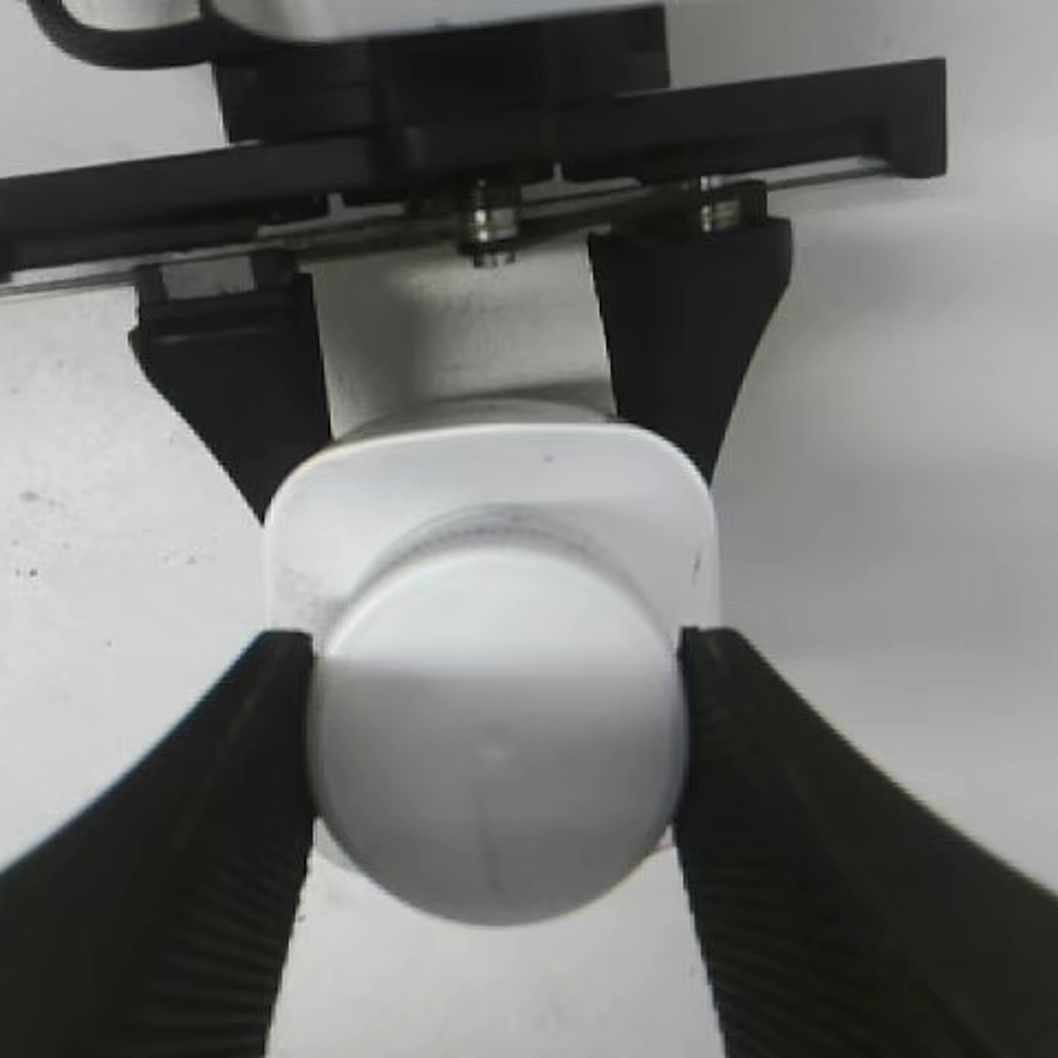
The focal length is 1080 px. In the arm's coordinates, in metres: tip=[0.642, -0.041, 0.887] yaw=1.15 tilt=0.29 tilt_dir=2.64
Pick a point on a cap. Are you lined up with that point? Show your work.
Cap: pixel (494, 759)
Going straight down, the gripper lands at: (499, 714)
Gap right in the image ≈ -0.001 m
Gap up in the image ≈ 0.005 m (measured in the arm's xy plane; from this camera angle, the point appears below the landing spot)
Image right, in the arm's axes = (cos(yaw), sin(yaw)) = (cos(1.15), sin(1.15)) = (0.408, 0.913)
Image up, in the arm's axes = (-sin(yaw), cos(yaw)) = (-0.913, 0.408)
Move = gap right × image right + gap up × image up = -0.001 × (0.408, 0.913) + 0.005 × (-0.913, 0.408) = (-0.005, 0.001) m
New position = tip + move = (0.642, -0.041) + (-0.005, 0.001) = (0.637, -0.040) m
Distance to move = √((-0.005)² + 0.001²) = 0.005 m
Lined up (within 0.02 m)? 0.005 < 0.02, so yes
